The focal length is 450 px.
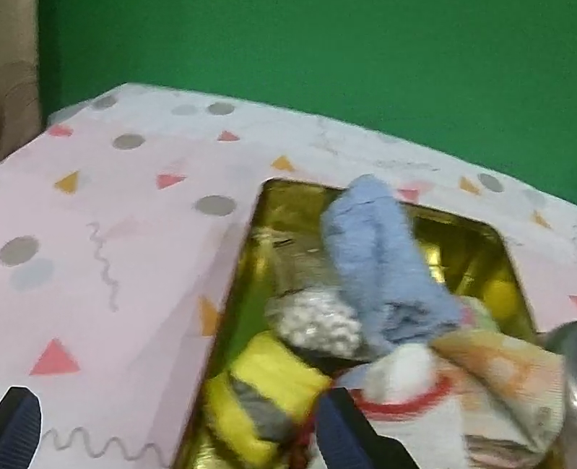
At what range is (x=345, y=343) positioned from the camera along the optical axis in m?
0.215

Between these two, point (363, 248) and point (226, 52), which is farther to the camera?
point (226, 52)

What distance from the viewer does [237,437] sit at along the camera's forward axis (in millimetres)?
176

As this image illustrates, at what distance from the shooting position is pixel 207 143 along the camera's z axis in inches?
16.65

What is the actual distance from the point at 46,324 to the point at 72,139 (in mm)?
249

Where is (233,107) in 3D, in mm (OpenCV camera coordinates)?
(-59, -148, 500)

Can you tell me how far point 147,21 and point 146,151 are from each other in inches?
8.84

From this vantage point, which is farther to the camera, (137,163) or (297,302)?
(137,163)

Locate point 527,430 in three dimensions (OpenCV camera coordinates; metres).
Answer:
(0.115, 0.082, 0.169)

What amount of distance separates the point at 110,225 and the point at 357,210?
0.574 feet

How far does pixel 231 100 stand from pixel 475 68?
287mm

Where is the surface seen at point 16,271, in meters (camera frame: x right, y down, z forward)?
(-0.179, 0.022, 0.255)

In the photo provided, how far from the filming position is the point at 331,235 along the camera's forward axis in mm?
271

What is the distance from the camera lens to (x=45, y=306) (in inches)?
9.33

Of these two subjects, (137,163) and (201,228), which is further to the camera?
(137,163)

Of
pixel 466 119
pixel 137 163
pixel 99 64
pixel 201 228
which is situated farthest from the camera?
pixel 99 64

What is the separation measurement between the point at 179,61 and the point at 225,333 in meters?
0.426

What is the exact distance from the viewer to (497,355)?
0.194 metres

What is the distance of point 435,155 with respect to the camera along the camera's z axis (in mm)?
478

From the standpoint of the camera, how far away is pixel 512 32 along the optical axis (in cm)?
39.9

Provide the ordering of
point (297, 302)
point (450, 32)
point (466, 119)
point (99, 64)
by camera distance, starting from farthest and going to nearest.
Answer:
point (99, 64), point (466, 119), point (450, 32), point (297, 302)

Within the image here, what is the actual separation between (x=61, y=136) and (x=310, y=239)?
288 millimetres

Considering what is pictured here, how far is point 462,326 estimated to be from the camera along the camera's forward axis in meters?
0.236
